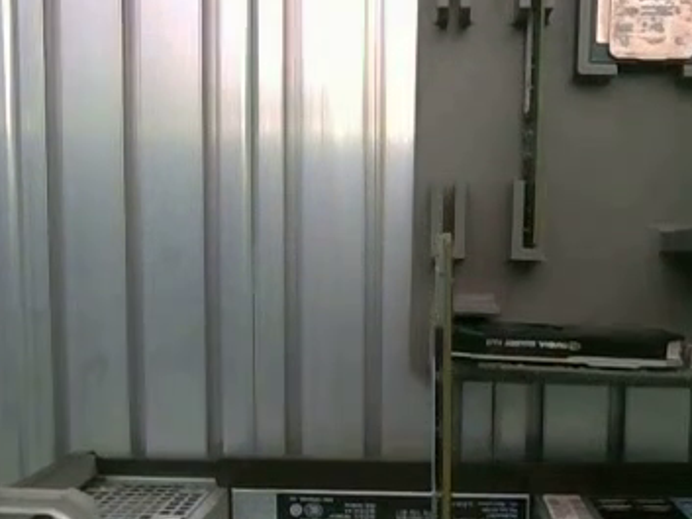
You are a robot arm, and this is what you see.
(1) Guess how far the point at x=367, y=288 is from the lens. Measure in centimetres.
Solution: 37.6 cm
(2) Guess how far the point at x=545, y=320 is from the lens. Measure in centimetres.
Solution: 35.7 cm
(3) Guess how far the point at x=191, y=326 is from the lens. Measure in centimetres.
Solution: 38.6 cm
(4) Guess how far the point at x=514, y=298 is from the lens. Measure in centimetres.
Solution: 35.9 cm
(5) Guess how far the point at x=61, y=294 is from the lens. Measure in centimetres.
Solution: 39.4 cm
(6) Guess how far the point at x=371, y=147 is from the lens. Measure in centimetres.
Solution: 37.7 cm
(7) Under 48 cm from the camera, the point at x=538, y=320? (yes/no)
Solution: yes
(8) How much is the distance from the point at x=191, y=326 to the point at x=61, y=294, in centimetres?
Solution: 6.8 cm
